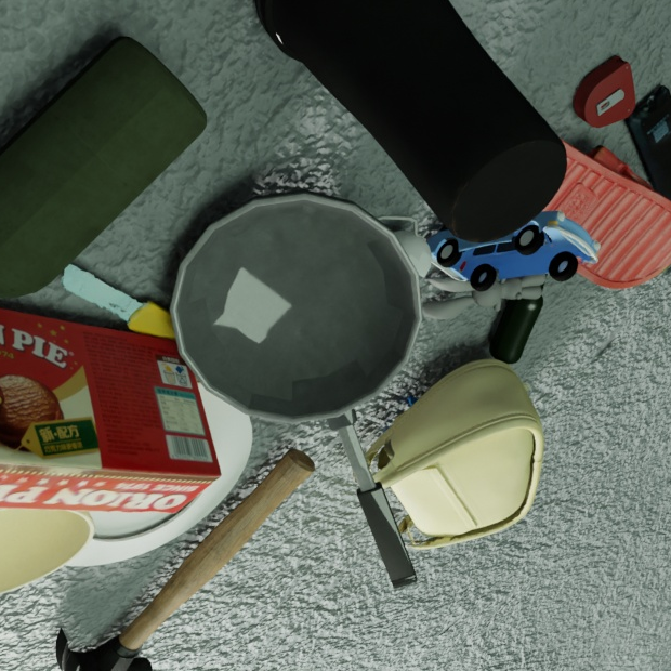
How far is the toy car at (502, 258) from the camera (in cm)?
78.7
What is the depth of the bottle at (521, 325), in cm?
93.8
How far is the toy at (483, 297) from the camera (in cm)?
88.3
